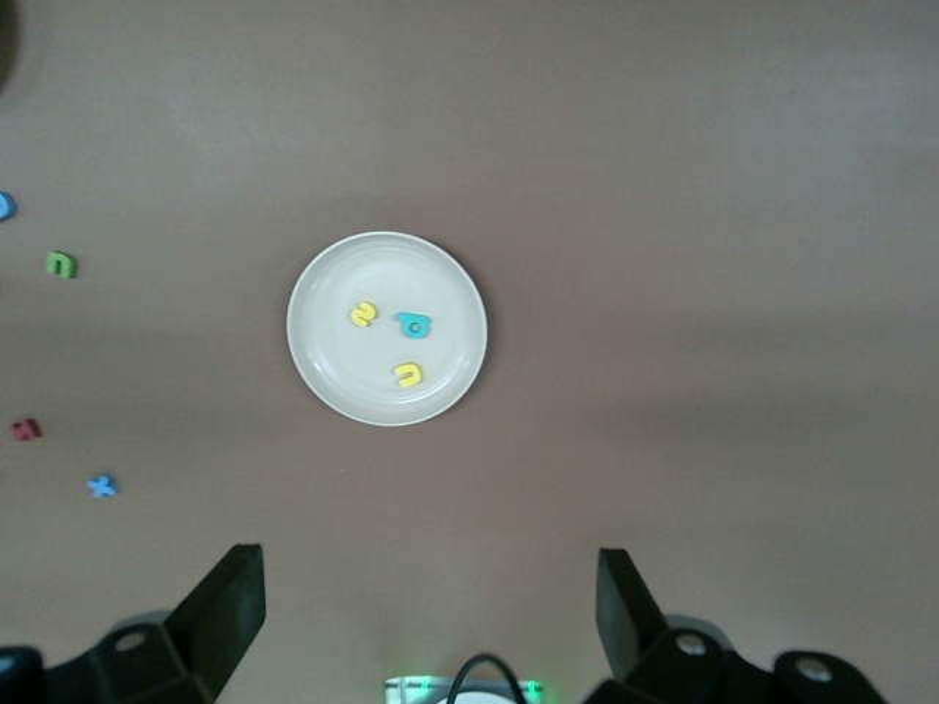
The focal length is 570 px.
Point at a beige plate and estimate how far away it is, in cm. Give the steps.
Position in the image: (386, 327)
Opposite edges: (290, 304), (485, 353)
Apparent span = √((485 - 290)² + (353 - 304)²) = 201 px
Physical span ≈ 19.9 cm
Distance = focal length × physical span / apparent span = 570 × 19.9 / 201 = 56.4 cm
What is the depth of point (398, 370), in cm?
59.1
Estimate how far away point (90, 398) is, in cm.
62.4
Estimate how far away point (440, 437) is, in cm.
61.8
